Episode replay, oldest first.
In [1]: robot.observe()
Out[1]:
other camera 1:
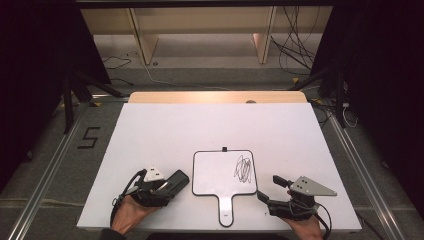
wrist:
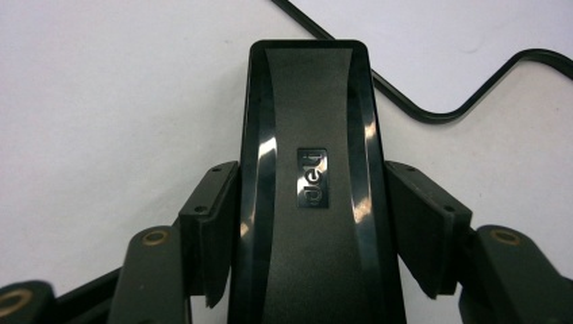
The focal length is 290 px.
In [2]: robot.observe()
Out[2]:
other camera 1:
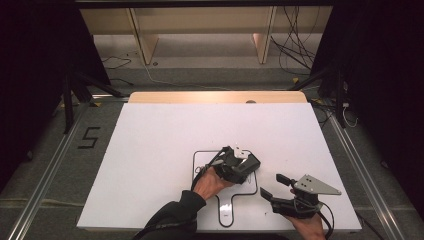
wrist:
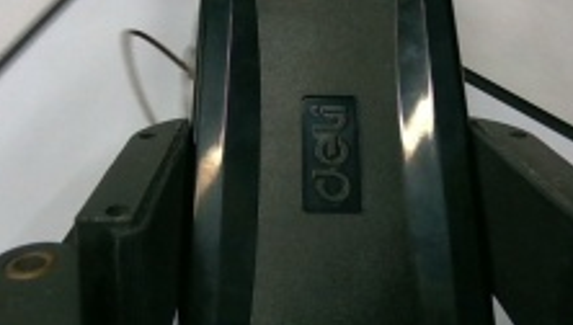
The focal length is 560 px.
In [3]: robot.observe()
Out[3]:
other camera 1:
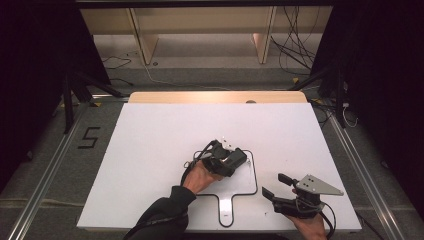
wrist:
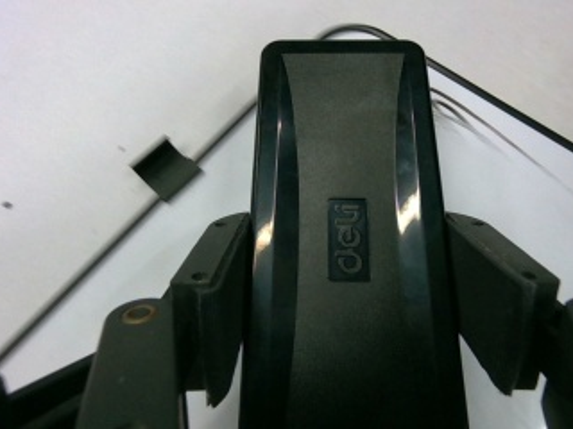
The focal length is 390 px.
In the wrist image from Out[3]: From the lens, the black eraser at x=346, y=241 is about 8 cm away.
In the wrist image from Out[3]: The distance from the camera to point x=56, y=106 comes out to 16 cm.
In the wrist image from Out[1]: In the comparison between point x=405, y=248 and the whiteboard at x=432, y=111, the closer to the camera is point x=405, y=248.
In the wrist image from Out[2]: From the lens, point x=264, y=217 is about 8 cm away.
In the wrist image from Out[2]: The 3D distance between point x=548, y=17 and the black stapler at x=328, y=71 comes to 8 cm.
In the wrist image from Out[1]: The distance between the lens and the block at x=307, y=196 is 8 cm.
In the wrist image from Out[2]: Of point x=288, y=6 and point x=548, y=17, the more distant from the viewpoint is point x=548, y=17.
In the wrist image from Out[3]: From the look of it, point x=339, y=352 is 8 cm from the camera.
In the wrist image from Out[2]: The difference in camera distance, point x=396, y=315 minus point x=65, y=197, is -5 cm.
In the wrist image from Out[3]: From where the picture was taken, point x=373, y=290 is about 8 cm away.
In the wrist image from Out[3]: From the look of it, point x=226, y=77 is 16 cm from the camera.
